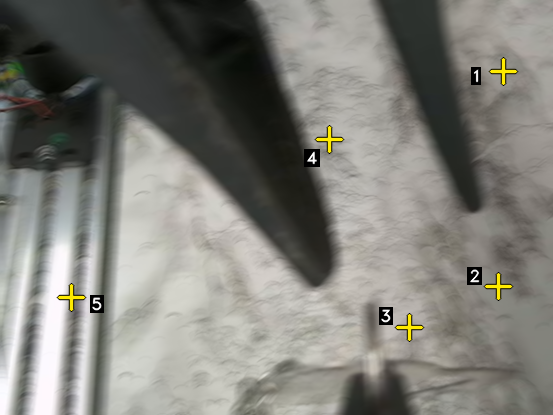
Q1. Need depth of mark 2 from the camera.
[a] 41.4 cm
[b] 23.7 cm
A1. a

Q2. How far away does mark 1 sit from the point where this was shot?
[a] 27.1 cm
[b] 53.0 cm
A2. b

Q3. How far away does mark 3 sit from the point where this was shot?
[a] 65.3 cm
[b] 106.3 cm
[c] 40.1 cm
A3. c

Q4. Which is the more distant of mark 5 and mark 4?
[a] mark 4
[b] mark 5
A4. a

